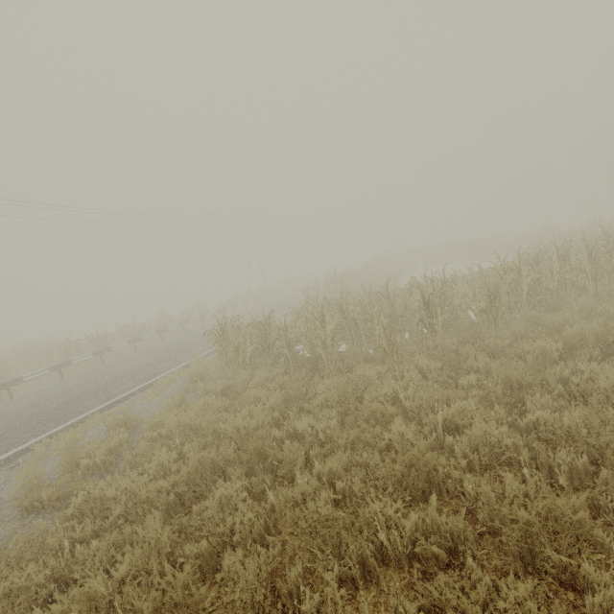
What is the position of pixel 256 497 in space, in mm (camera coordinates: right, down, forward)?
(-681, 2573, 4148)

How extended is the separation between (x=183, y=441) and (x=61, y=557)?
212 cm

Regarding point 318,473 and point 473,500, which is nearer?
point 473,500

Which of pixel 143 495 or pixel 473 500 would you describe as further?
pixel 143 495

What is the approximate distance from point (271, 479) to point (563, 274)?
341 inches

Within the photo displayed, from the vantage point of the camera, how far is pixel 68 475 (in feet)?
17.9

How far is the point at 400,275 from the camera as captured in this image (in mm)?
25469

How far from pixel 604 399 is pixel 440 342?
2938mm

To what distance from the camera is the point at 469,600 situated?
6.88ft

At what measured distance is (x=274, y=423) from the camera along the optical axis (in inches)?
228

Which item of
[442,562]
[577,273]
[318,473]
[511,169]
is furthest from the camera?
[511,169]

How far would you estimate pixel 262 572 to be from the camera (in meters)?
2.54

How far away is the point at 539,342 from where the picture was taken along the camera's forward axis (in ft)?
18.0

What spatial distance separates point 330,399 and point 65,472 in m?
4.98

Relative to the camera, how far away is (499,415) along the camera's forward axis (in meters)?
4.16

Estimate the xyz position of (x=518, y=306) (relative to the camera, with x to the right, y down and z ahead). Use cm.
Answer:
(556, -1, 807)

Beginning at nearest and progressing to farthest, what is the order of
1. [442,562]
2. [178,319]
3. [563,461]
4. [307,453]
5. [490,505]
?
1. [442,562]
2. [490,505]
3. [563,461]
4. [307,453]
5. [178,319]

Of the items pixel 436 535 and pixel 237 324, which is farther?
pixel 237 324

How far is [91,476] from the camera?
214 inches

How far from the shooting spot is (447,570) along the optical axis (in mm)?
2719

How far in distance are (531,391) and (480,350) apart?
2120 mm
